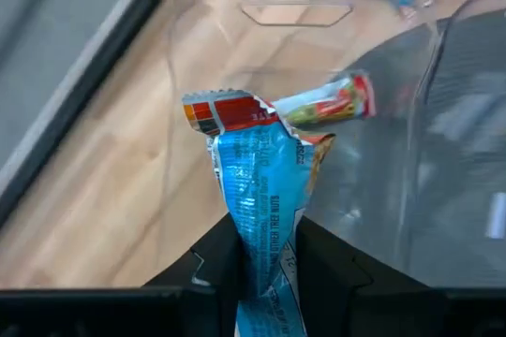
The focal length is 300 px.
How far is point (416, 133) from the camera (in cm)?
27.2
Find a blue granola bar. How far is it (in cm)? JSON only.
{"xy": [258, 202], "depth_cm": 8.1}
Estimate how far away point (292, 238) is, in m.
0.091
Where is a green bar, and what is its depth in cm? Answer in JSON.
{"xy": [329, 101], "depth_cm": 25.7}
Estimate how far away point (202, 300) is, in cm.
4.8
